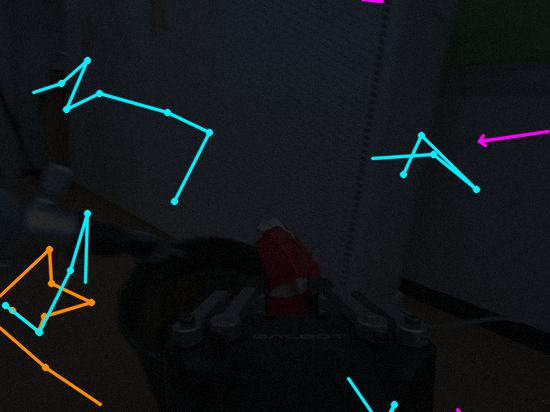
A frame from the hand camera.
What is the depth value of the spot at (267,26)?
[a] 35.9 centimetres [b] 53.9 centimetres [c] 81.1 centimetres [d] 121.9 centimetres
c
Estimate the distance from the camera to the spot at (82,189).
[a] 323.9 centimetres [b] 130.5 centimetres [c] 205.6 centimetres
c
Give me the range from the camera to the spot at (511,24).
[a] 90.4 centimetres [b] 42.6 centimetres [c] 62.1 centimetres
a
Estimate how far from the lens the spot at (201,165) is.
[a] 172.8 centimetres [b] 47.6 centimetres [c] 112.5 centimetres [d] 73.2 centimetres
c
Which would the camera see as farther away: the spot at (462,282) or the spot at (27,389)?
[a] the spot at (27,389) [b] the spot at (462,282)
b
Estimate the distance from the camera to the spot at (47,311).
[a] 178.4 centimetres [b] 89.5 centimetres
b
